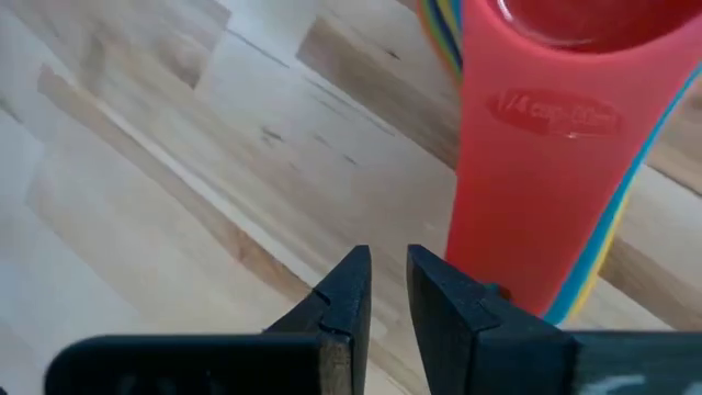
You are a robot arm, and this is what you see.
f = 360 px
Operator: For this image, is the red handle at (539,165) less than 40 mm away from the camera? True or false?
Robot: False
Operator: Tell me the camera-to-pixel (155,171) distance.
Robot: 198 mm
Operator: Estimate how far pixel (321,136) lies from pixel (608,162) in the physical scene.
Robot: 118 mm
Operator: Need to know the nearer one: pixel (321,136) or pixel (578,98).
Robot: Pixel (578,98)
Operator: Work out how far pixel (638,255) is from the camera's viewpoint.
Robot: 139 mm
